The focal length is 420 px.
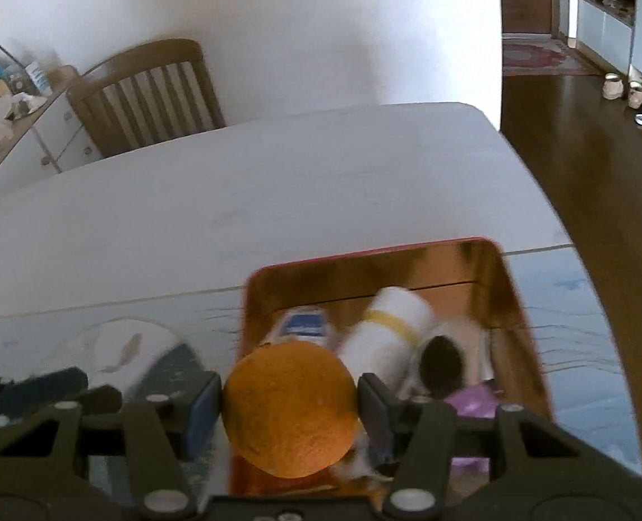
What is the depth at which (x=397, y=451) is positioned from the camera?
94mm

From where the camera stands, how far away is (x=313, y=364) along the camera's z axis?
0.130m

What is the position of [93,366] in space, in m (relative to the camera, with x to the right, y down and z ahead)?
(-0.212, 0.097, 0.341)

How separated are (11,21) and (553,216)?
4.760 ft

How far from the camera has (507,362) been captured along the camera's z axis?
0.881 feet

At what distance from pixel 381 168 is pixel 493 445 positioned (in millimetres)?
390

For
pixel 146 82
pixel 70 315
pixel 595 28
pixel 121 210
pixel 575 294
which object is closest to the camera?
pixel 575 294

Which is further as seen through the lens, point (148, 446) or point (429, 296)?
point (429, 296)

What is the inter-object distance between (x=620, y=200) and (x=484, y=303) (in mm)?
1478

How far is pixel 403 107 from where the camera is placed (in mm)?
521

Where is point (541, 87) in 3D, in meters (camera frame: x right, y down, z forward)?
(1.206, -0.948, 1.900)

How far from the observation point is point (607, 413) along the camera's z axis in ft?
0.756

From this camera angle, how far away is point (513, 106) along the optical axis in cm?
180.0

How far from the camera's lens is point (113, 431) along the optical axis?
0.079m

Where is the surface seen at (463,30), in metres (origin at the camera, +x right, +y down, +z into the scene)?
(0.418, -0.662, 1.021)

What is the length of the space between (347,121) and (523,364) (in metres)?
0.383

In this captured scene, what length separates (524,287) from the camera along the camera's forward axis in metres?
0.315

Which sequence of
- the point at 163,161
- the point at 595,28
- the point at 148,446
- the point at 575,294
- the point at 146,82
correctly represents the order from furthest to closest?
1. the point at 595,28
2. the point at 146,82
3. the point at 163,161
4. the point at 575,294
5. the point at 148,446

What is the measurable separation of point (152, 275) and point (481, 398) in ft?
1.100

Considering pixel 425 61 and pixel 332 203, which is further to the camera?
pixel 425 61

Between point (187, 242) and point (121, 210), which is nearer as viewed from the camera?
point (187, 242)

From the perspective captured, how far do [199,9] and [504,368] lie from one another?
1125mm

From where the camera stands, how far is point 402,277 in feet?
1.017
